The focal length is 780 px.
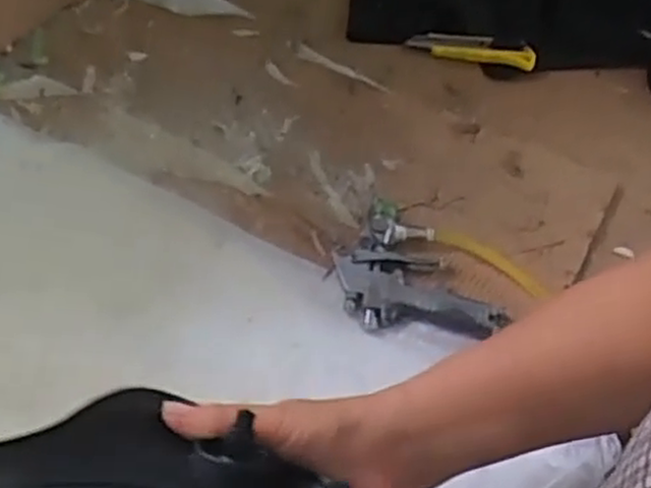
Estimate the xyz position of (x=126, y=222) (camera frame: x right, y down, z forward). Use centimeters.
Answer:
(-19.9, -2.2, 79.1)

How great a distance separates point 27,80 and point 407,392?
2.285 feet

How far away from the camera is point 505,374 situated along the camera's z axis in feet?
1.400

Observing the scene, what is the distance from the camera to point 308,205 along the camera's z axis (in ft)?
2.616

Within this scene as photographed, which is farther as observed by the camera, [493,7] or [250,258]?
[493,7]

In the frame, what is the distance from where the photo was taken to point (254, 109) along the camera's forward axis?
0.872 m

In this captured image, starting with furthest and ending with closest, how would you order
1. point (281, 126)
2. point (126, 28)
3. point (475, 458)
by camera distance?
point (126, 28) → point (281, 126) → point (475, 458)

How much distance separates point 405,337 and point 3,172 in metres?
0.449

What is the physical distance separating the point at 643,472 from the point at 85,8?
892 mm

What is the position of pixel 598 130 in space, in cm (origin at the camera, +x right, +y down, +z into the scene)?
(29.7, -12.3, 84.3)

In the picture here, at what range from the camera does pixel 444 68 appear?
91.5 centimetres

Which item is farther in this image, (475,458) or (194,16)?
(194,16)

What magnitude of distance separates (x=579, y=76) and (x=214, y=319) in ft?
1.682

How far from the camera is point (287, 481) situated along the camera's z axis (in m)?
0.383

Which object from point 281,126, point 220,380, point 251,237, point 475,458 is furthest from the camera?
point 281,126

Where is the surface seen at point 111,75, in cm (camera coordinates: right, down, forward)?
(-24.9, -19.6, 92.0)

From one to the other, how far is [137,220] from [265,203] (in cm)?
12.9

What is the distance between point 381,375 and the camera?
2.318 ft

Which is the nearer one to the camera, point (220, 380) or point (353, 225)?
point (220, 380)

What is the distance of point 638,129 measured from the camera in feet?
2.761

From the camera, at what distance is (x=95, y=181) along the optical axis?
830 mm

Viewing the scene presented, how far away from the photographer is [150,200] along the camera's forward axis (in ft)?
2.678

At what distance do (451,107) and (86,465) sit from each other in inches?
25.66
